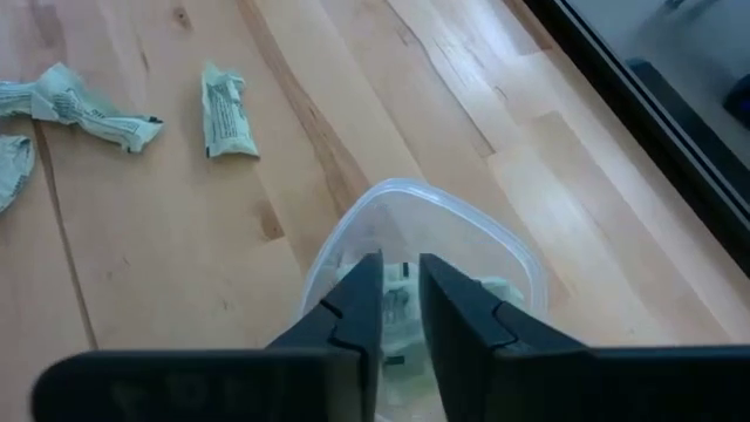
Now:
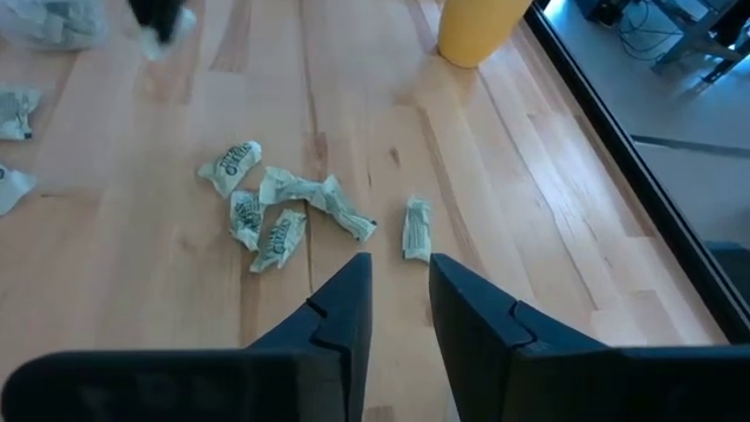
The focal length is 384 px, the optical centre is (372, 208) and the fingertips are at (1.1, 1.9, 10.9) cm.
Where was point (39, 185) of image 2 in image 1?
out of view
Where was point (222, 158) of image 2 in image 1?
out of view
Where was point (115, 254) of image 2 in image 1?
out of view
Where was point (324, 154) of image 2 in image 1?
[56, 38]
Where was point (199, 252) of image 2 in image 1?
out of view
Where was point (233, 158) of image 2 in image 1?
out of view
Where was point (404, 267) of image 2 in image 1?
[219, 171]
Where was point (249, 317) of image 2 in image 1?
out of view
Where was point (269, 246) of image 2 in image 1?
out of view
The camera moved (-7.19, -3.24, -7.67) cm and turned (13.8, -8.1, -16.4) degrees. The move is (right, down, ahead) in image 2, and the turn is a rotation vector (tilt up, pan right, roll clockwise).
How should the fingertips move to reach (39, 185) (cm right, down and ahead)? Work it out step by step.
Same point in image 1: out of view, so can't triangulate
Depth ≈ 23.8 cm
Right of the camera ≈ -21.0 cm
Down from the camera ≈ -1.4 cm
From the fingertips = (right, down, depth) - fingertips = (-21.0, -1.4, 23.8) - (1.1, 1.9, 10.9) = (-22.1, -3.3, 12.9) cm
If I closed now, would that point be between the fingertips? no
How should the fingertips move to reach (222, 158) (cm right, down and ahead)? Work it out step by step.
Same point in image 1: out of view, so can't triangulate
Depth ≈ 27.6 cm
Right of the camera = (x - centre x) × depth / focal length = (222 - 372) × 27.6 / 384 = -10.8 cm
Down from the camera = (y - centre y) × depth / focal length = (158 - 208) × 27.6 / 384 = -3.6 cm
From the fingertips = (right, down, depth) - fingertips = (-10.8, -3.6, 27.6) - (1.1, 1.9, 10.9) = (-11.9, -5.5, 16.7) cm
If I closed now, would that point be between the fingertips? no
